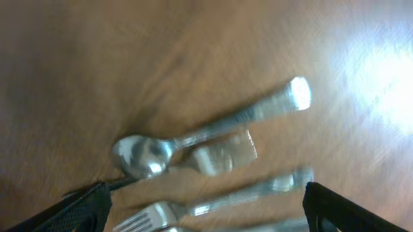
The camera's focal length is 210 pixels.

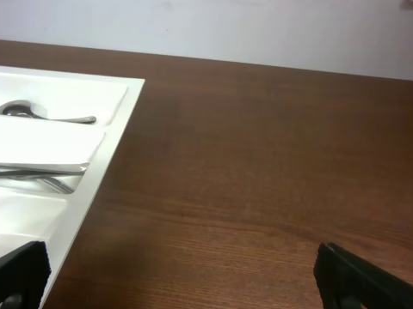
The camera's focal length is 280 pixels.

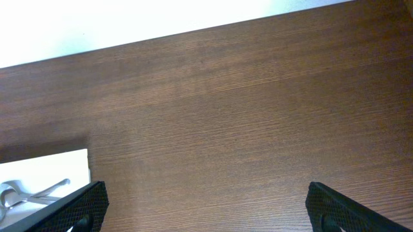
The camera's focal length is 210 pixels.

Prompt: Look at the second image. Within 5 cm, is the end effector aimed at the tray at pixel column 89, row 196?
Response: No.

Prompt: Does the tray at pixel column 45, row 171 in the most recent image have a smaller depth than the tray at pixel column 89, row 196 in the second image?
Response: No.

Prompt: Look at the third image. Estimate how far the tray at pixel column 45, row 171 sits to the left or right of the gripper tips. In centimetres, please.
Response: Left by 30.1 cm.

